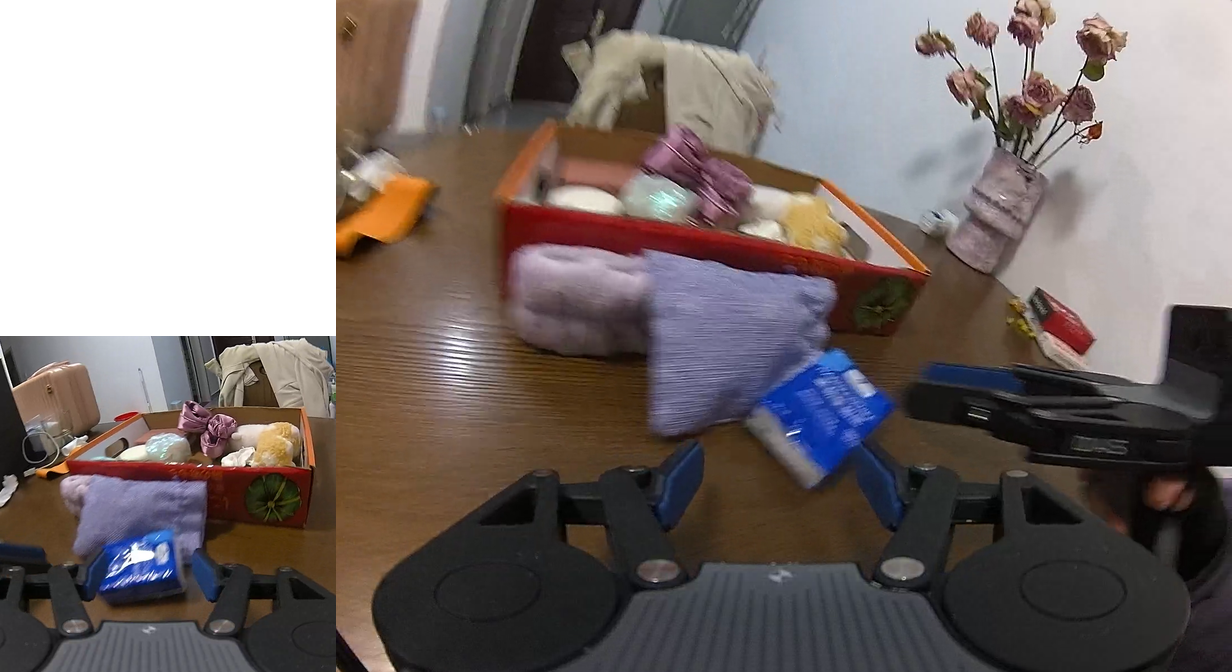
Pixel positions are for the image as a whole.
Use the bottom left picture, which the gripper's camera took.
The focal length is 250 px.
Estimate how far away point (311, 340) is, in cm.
191.8
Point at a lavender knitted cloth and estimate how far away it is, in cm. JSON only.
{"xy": [145, 510], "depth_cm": 24.6}
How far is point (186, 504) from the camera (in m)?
0.245
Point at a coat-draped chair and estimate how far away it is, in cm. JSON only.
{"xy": [277, 376], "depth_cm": 88.6}
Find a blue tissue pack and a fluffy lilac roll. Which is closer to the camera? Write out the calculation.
Blue tissue pack: pixel (139, 564), depth ~ 20.4 cm
Fluffy lilac roll: pixel (72, 490), depth ~ 31.2 cm
Depths: 20.4 < 31.2
Closer to the camera: blue tissue pack
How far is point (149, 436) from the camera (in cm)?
48.3
